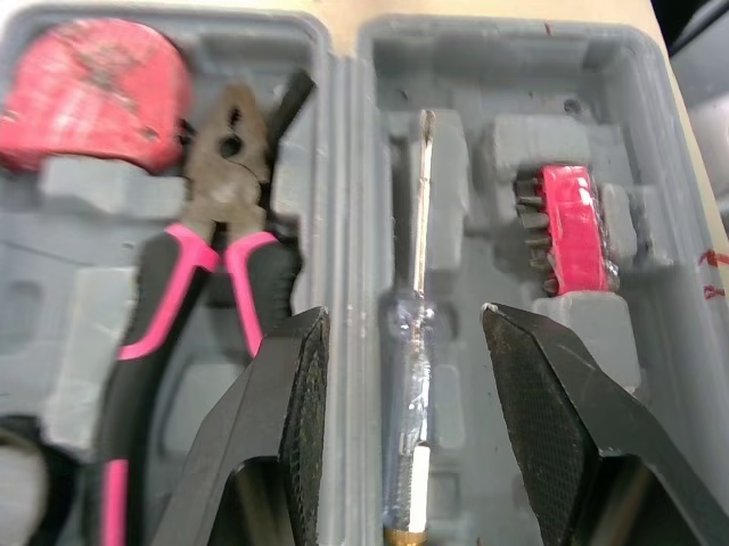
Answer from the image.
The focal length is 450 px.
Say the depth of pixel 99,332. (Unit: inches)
4.9 inches
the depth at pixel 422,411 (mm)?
121 millimetres
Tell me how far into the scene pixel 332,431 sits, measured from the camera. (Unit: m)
0.113 metres
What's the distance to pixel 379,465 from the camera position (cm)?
11.2 centimetres
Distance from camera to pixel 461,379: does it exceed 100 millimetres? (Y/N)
Y
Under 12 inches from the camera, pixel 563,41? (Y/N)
Y
